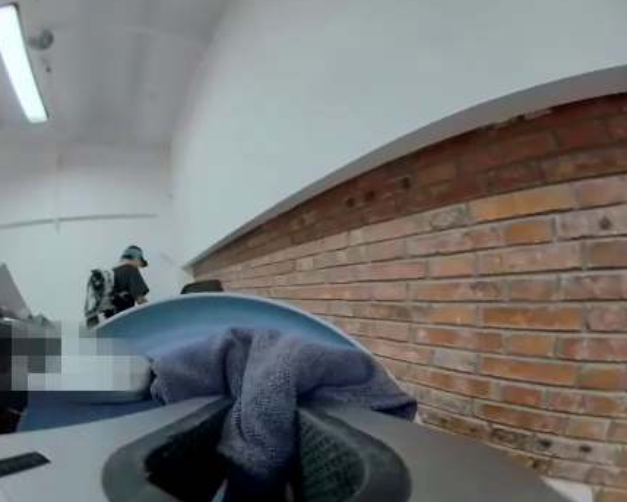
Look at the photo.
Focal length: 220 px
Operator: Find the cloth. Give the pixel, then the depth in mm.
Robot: (262, 397), 78 mm
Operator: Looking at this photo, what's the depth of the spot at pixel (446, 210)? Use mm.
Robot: 552
